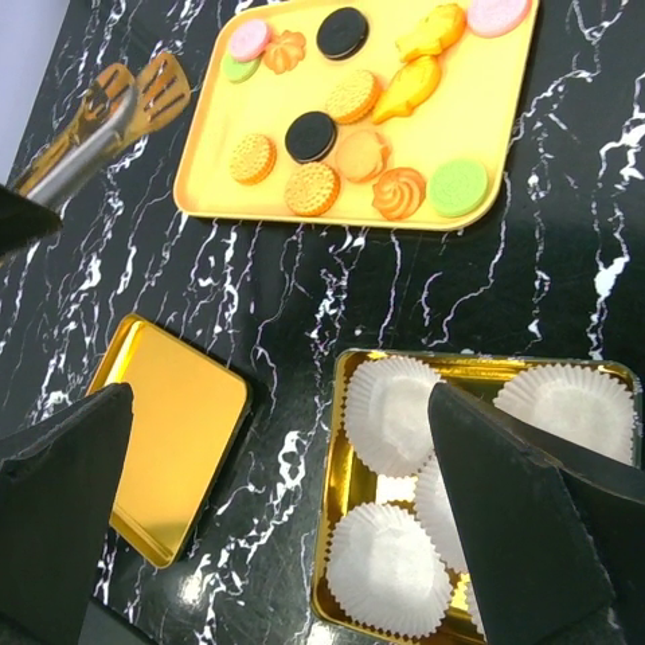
Taken left-right from the claw, the orange tray at (465, 120) is located 139 mm to the right.
Taken left-right from the claw, the yellow tray at (352, 484) is located 49 mm to the right.
Taken left-right from the claw, the round orange cookie at (352, 100) is located 59 mm to the right.
The along-axis distance from the fingertips to the round orange cookie at (352, 100) works out to 339 mm.
From where the picture was taken, the orange tray at (465, 120) is about 393 mm away.
